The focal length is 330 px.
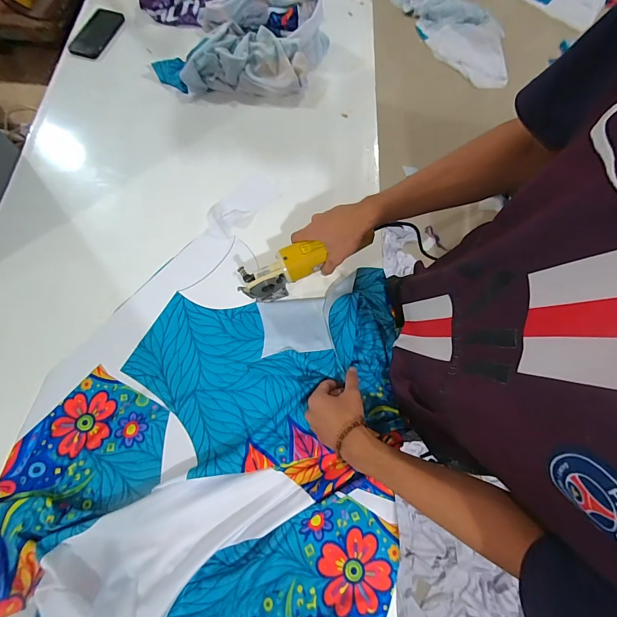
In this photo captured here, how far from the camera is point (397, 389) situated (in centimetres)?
53.5

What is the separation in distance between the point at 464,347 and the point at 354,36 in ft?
2.883

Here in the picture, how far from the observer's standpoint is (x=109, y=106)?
0.760 meters

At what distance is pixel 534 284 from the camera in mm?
261

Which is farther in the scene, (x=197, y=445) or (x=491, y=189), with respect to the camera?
(x=197, y=445)

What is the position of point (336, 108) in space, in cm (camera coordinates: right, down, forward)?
(6.5, -46.6, 76.3)

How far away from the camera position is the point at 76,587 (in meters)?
0.433

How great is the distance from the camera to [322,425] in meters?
0.481

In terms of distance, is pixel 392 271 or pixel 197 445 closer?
pixel 197 445

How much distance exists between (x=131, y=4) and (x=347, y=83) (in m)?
0.656

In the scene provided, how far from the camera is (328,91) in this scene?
781mm

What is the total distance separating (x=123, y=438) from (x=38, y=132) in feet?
2.229

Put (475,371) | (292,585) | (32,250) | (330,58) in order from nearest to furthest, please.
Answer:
(475,371), (292,585), (32,250), (330,58)

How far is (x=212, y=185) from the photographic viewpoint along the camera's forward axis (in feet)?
2.312

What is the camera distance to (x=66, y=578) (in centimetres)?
43.2

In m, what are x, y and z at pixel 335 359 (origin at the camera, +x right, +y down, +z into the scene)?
(0.046, 0.087, 0.566)

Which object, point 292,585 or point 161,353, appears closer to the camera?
point 292,585

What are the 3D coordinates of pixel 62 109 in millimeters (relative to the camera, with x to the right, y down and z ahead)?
(-564, -456, 737)

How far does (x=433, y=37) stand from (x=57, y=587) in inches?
103.17

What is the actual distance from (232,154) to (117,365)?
0.495 metres

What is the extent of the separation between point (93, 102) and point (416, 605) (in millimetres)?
1724

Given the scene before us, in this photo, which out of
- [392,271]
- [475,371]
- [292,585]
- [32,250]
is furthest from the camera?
[392,271]

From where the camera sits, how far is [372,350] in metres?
0.581
